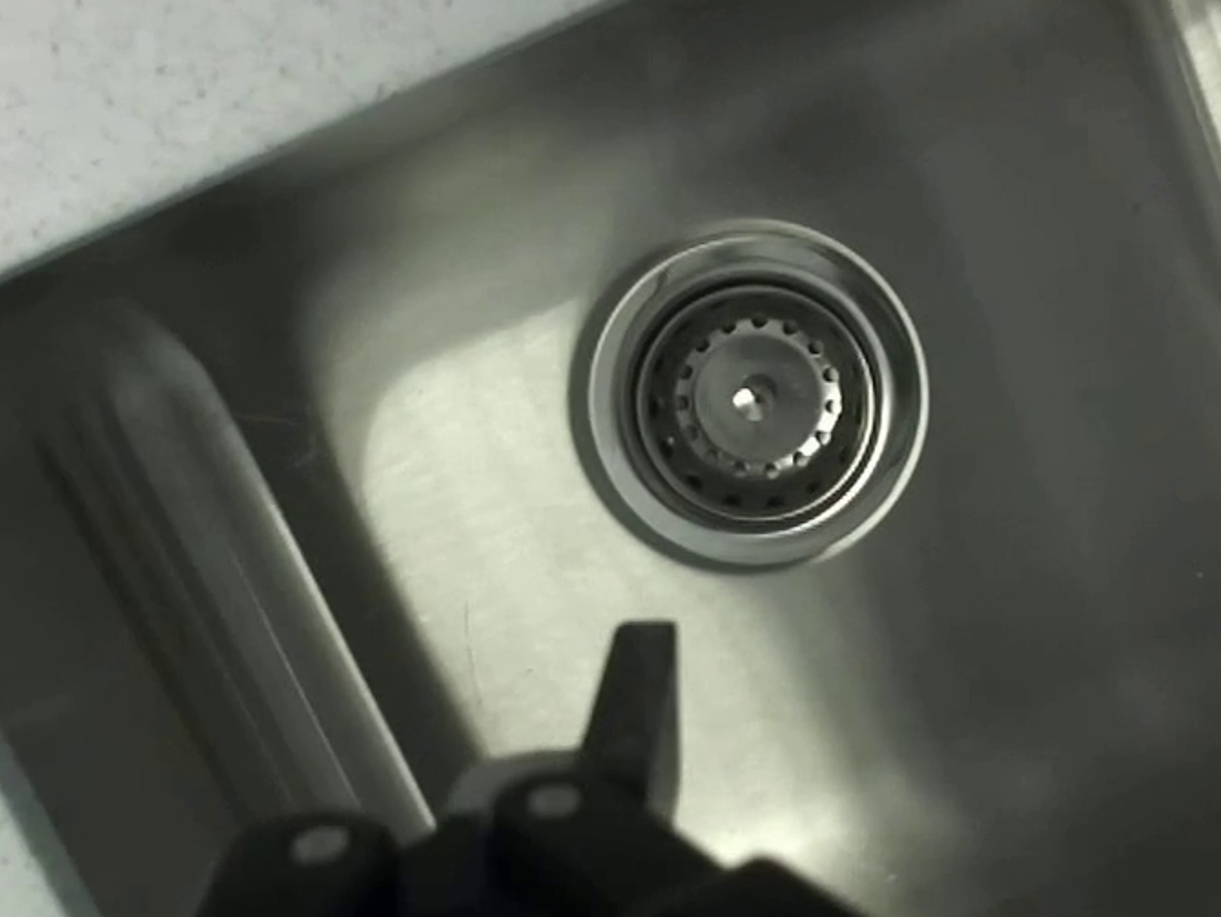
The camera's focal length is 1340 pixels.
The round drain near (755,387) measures 12.1 cm across.
